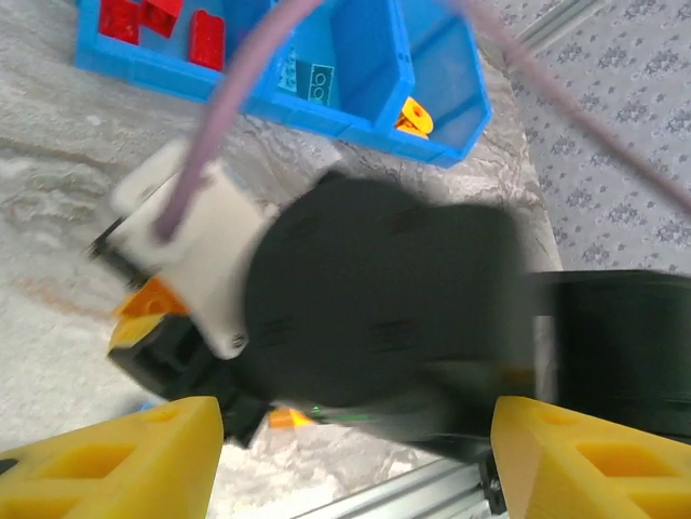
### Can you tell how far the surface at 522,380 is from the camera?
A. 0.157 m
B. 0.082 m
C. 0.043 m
B. 0.082 m

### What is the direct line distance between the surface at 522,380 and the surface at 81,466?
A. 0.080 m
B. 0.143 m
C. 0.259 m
A. 0.080 m

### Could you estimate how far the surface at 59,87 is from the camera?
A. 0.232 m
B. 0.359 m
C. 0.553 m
B. 0.359 m

